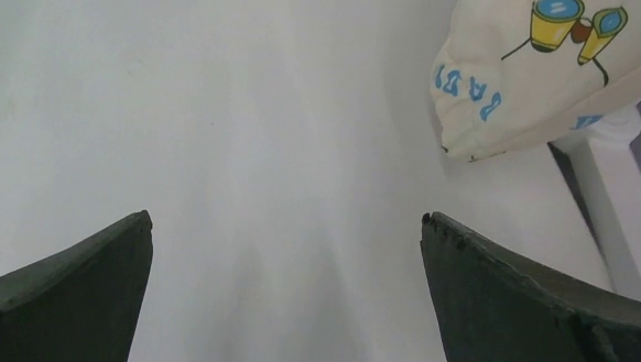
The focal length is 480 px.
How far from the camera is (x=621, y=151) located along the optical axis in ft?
1.016

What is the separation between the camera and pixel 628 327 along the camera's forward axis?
6.5 centimetres

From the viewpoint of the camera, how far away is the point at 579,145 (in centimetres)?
31.5

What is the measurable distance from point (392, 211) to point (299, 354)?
9.5cm

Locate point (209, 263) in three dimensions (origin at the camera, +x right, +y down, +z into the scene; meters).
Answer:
(-0.056, 0.041, 0.236)

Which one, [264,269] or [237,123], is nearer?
[264,269]

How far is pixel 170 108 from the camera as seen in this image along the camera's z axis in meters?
0.276

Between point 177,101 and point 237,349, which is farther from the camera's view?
point 177,101

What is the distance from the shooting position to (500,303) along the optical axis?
98mm

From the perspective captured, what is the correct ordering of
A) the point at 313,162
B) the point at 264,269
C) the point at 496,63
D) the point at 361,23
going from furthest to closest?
1. the point at 361,23
2. the point at 313,162
3. the point at 264,269
4. the point at 496,63

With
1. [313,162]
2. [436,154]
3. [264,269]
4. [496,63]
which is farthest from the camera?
[436,154]

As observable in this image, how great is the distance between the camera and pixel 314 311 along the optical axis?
23.6cm

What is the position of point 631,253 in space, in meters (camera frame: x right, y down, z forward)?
(0.169, 0.040, 0.271)

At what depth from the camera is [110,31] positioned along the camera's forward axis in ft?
0.967

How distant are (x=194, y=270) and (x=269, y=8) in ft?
0.643

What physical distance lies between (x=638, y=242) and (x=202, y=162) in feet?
0.809

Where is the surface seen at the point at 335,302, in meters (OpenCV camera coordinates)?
(0.007, 0.060, 0.241)

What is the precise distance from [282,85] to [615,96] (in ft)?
0.592

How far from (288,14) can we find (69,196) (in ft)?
0.624

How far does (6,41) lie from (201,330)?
0.214 meters

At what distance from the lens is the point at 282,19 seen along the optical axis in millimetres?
330

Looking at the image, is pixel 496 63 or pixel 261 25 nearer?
pixel 496 63

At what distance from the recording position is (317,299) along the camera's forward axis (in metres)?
0.239
